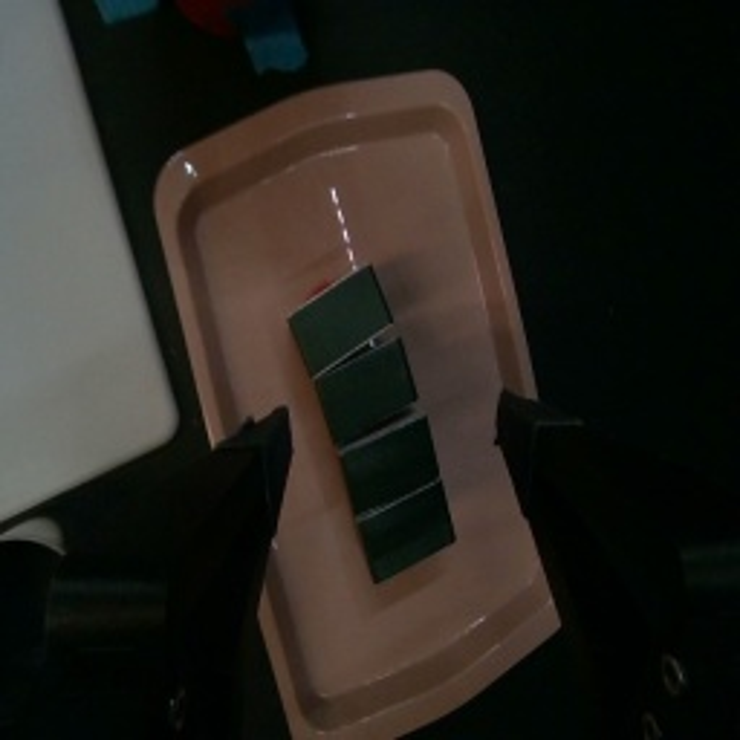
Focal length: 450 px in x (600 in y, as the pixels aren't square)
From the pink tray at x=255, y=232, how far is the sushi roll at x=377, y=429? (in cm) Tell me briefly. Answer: My estimate is 8.8 cm.
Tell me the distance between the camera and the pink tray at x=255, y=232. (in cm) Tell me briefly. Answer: That's 20.6 cm.
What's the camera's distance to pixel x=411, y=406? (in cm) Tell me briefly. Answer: Somewhere near 19.2 cm.
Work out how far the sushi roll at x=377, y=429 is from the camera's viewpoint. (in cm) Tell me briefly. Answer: It's about 18.9 cm away.
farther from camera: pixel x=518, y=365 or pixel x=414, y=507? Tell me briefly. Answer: pixel x=518, y=365
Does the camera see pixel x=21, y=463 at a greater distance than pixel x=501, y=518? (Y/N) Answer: N.
